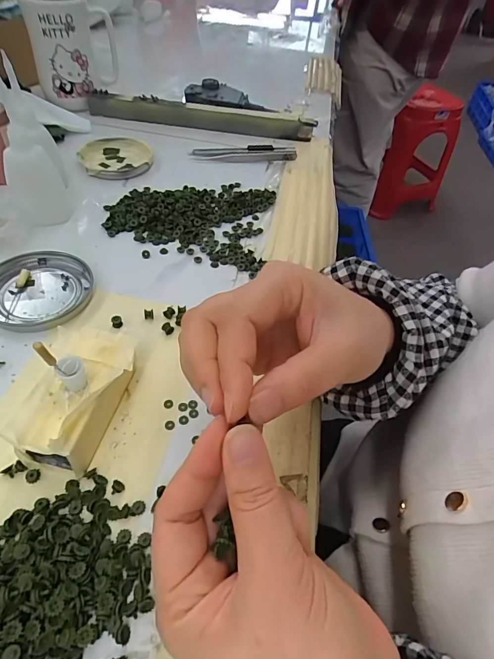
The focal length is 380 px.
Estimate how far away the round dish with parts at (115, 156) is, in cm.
43.8
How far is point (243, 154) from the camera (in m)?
0.464
